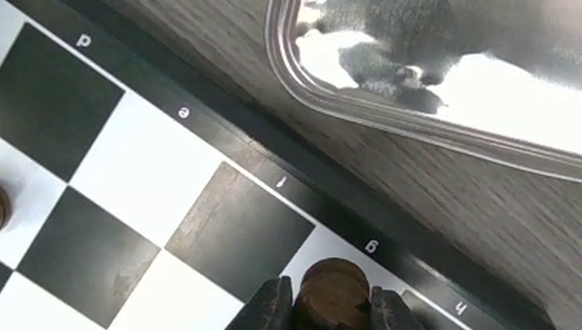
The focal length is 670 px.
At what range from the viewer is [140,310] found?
197 millimetres

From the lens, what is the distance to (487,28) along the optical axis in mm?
188

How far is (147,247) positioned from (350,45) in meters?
0.082

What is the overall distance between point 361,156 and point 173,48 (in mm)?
63

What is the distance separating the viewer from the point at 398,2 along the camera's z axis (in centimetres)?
19.0

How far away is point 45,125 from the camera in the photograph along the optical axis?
190 millimetres

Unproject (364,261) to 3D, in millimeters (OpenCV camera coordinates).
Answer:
(21, 28, 188)

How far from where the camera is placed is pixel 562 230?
0.648ft

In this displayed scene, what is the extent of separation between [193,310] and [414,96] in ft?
0.295

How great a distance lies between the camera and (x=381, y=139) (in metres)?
0.198

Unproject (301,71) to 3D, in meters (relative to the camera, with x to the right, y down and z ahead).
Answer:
(0.003, -0.026, 0.195)

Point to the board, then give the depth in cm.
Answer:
(150, 170), 19.0 cm

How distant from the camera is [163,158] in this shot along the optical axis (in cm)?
18.9

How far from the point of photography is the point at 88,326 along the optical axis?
0.199m

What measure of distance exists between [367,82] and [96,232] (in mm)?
89
